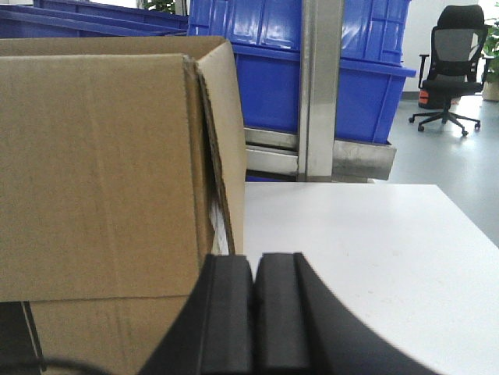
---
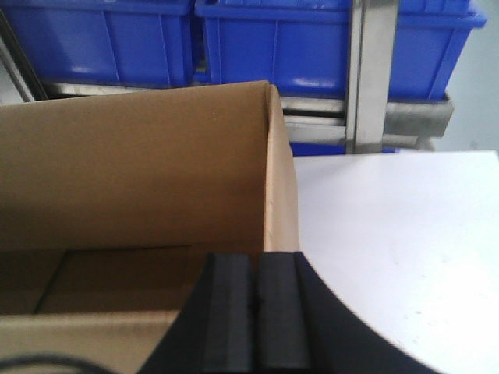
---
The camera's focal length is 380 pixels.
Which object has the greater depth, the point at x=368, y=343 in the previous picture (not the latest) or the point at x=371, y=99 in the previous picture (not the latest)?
the point at x=371, y=99 in the previous picture (not the latest)
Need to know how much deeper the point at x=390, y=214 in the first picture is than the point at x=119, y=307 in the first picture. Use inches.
roughly 14.2 inches
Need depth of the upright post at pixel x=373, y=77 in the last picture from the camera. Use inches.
roughly 25.2 inches
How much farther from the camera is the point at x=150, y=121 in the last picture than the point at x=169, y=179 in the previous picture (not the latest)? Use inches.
8.3 inches
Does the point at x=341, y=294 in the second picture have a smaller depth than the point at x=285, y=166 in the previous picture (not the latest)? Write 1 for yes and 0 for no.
1
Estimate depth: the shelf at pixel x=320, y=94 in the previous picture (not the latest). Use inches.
roughly 27.4 inches
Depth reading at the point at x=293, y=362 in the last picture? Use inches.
roughly 2.9 inches
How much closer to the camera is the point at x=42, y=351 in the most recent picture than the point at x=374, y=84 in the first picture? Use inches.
20.3 inches
